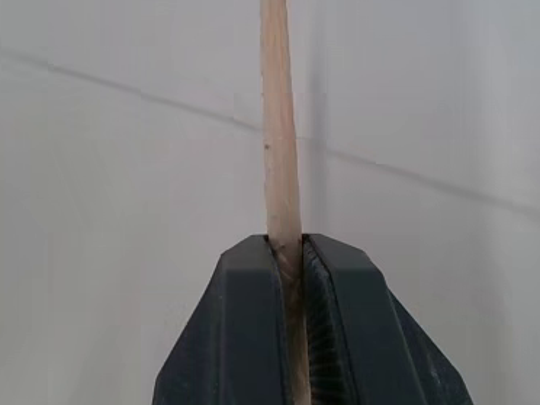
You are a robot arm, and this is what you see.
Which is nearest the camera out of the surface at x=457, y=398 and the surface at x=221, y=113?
surface at x=457, y=398
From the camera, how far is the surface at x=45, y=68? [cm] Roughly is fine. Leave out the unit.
22
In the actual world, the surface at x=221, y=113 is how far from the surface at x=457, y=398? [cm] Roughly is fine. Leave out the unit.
16
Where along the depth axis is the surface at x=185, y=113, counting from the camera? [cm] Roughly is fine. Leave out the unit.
21
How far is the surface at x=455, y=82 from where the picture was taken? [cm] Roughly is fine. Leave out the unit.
24
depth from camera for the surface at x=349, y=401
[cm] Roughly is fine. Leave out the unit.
6
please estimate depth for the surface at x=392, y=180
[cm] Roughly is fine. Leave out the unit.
21
